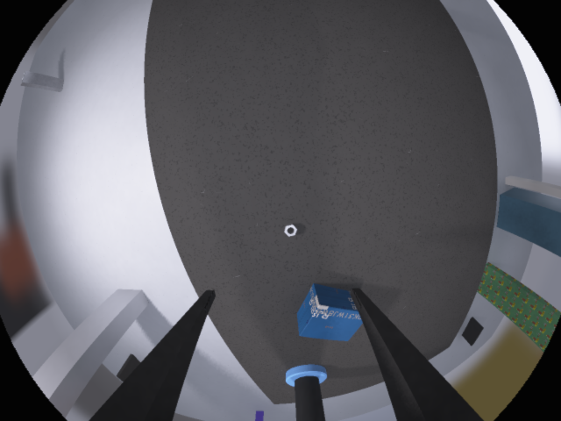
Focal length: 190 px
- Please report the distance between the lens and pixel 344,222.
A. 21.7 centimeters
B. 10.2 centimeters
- A.
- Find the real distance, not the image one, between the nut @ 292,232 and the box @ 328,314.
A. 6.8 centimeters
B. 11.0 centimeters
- B.
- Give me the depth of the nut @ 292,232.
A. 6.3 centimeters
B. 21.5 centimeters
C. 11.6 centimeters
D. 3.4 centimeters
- B.
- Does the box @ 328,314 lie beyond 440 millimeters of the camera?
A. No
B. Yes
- A.
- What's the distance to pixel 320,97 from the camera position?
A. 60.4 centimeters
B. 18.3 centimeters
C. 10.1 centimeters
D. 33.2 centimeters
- B.
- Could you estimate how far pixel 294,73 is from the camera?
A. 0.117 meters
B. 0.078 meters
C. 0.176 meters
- C.
